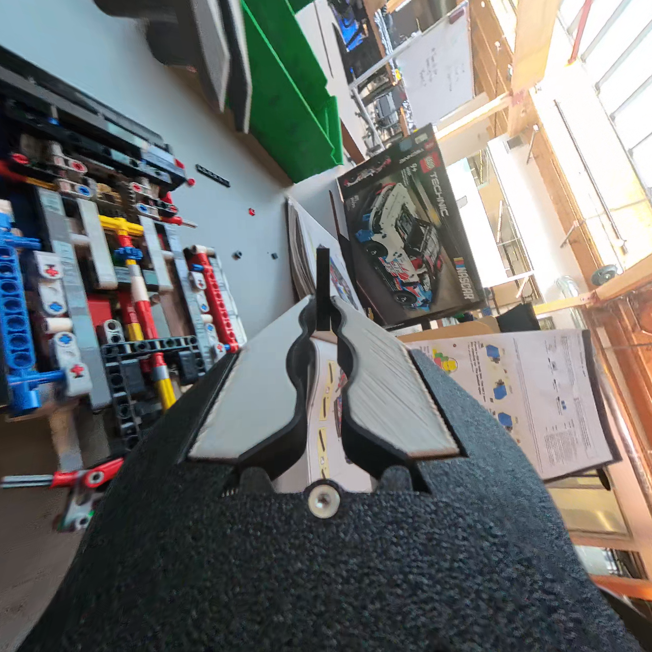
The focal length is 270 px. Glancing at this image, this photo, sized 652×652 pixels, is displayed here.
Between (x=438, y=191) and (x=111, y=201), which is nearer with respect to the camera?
(x=111, y=201)

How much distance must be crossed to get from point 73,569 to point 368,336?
0.297ft

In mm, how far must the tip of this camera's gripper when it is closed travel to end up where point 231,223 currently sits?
261

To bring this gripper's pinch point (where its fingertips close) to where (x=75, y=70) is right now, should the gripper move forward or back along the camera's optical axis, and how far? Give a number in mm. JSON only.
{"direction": "forward", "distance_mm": 80}

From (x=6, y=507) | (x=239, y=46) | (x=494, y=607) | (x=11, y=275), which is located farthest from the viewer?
(x=239, y=46)

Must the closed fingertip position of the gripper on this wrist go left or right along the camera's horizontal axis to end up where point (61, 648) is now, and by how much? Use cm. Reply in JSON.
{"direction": "left", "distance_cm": 3.5}

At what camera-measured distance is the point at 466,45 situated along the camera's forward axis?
95.83 inches

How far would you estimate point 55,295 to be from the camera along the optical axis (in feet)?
0.427

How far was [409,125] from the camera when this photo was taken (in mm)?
4431

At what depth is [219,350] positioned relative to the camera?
19.6 centimetres

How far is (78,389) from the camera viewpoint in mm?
122

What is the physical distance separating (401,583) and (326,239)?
58.8cm

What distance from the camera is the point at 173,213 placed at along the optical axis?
0.208m

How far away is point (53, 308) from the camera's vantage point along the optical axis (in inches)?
5.03

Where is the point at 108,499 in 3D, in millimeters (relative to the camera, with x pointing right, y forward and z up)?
(-44, 55, -35)

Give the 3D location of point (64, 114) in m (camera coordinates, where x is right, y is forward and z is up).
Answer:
(-0.154, 0.161, 0.124)

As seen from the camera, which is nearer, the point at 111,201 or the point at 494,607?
the point at 494,607

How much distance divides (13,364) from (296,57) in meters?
0.654

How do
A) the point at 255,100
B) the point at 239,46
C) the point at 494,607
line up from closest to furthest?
1. the point at 494,607
2. the point at 239,46
3. the point at 255,100

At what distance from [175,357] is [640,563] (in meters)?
7.963

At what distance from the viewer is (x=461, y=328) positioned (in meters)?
0.557

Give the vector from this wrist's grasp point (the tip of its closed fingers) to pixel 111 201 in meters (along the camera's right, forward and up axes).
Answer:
(-0.141, 0.028, 0.068)

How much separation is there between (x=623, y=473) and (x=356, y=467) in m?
7.175

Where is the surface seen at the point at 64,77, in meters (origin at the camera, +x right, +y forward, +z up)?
(-0.215, 0.225, 0.204)

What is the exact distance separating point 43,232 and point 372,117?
237.04 inches

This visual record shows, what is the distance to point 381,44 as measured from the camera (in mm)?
2417
